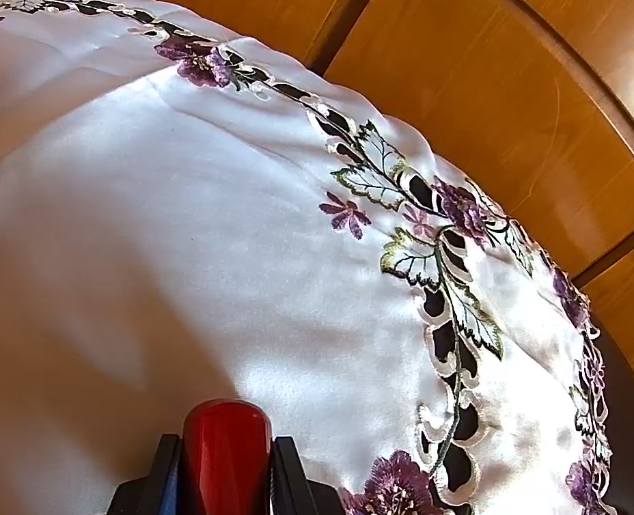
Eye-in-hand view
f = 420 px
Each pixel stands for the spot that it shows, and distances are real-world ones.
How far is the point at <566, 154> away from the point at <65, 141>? 42.5 cm.
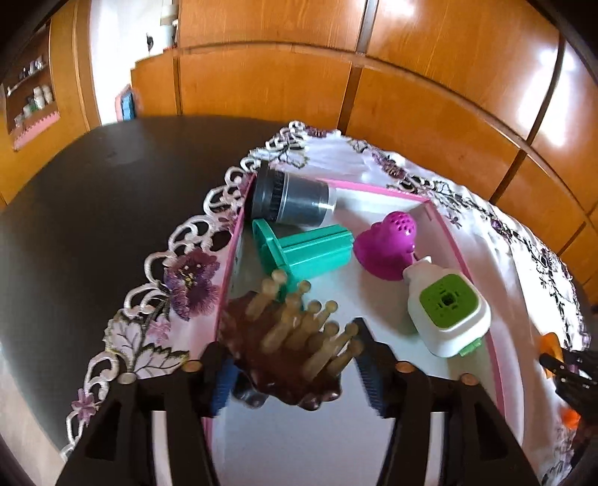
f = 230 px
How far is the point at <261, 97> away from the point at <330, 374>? 47.7 cm.
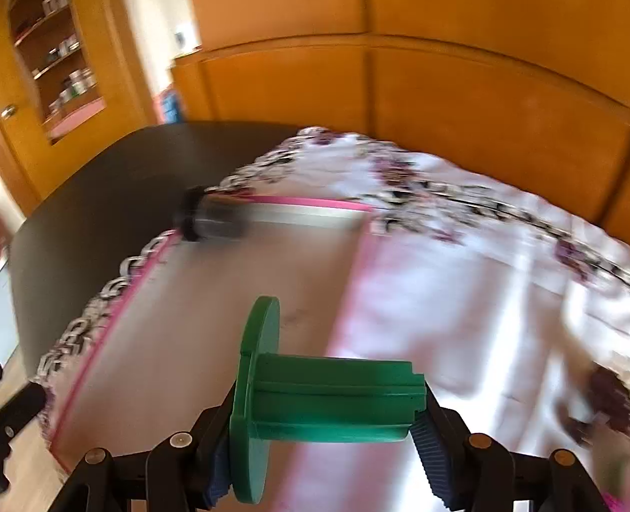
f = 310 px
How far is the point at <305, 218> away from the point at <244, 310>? 10.9 cm.
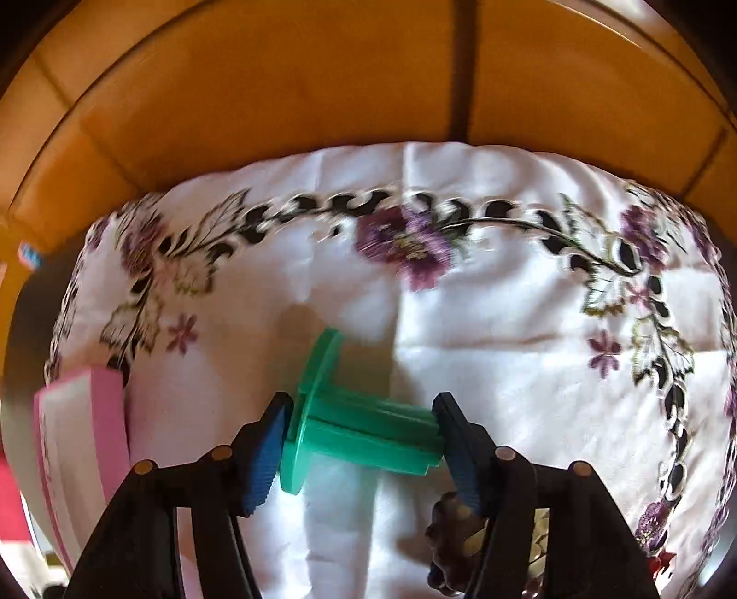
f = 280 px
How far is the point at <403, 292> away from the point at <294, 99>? 20.0 cm.
